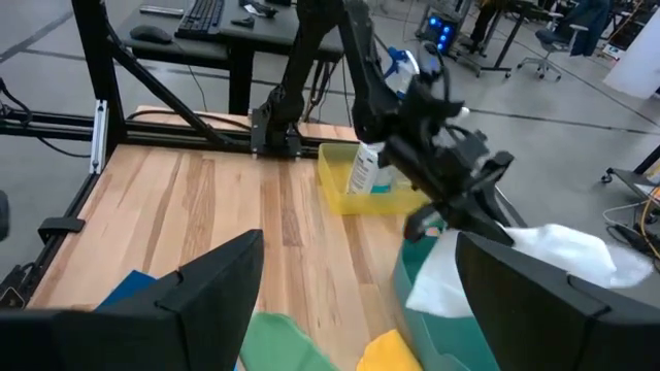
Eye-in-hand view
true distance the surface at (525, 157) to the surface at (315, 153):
3048 millimeters
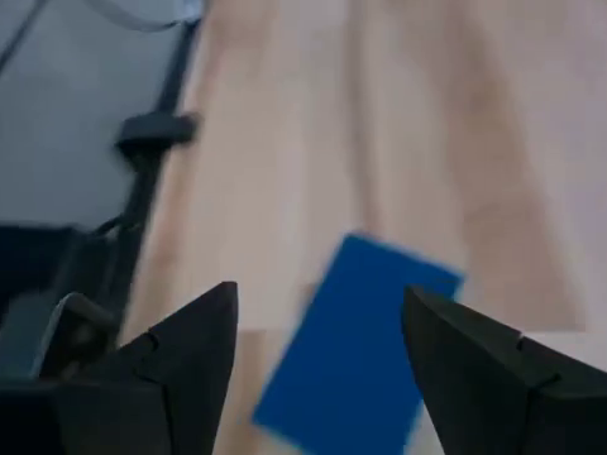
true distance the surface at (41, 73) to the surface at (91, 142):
567 millimeters
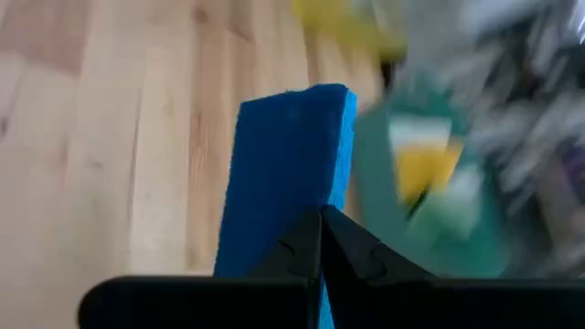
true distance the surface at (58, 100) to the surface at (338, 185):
213 millimeters
